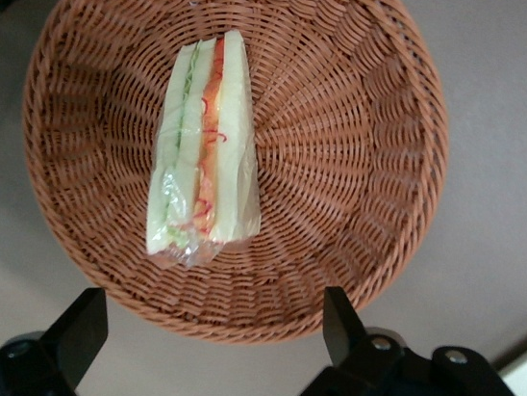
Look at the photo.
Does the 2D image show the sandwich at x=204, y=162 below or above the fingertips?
The sandwich at x=204, y=162 appears above the fingertips in the 2D image.
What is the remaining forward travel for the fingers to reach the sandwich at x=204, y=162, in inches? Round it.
Roughly 2 inches.
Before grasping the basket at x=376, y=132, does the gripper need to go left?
no
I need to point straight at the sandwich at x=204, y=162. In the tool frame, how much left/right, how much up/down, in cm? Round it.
The gripper should go 2 centimetres left and 5 centimetres up.
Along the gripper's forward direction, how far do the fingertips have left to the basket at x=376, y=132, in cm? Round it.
Around 12 centimetres to go.
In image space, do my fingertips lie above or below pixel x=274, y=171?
The fingertips appear below pixel x=274, y=171 in the shot.
